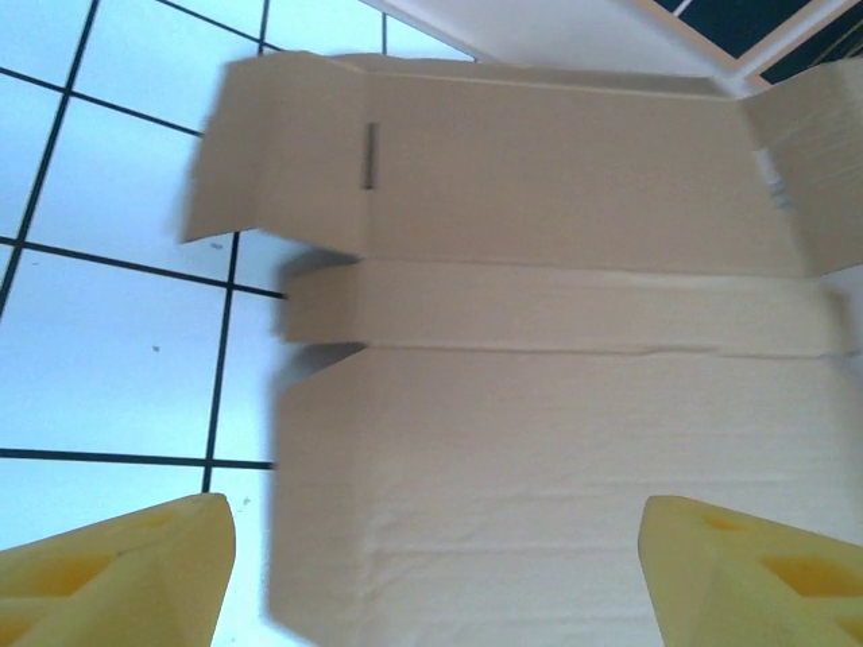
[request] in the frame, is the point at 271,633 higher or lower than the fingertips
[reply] Lower
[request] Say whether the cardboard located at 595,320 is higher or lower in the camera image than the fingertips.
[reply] Higher
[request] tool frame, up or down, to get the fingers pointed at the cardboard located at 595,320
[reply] Down
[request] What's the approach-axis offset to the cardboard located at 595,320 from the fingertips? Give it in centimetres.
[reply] ~21.3 cm
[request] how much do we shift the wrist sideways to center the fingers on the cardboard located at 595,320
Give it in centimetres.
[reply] Right by 9.5 cm
